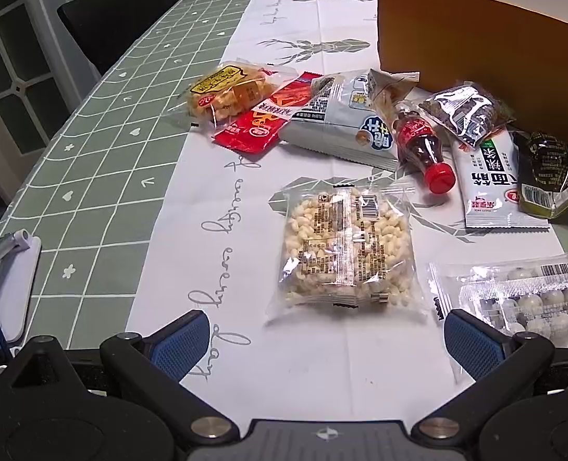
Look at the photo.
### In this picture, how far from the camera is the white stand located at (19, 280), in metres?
0.279

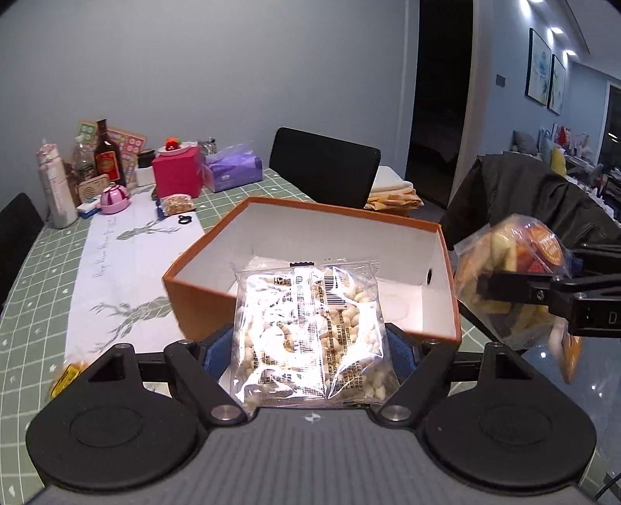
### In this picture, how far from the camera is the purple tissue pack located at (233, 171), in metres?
0.743

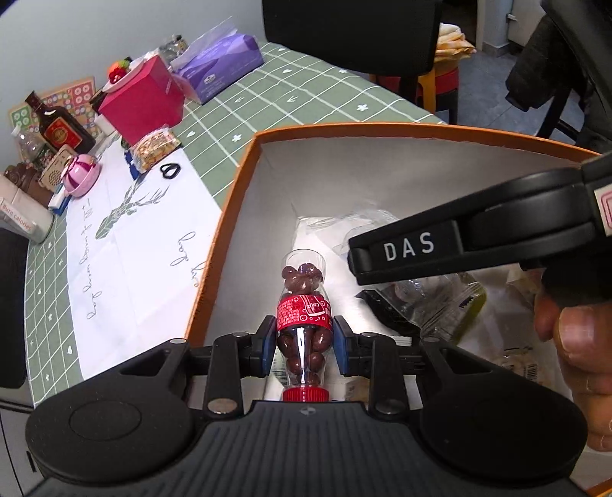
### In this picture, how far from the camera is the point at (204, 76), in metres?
0.400

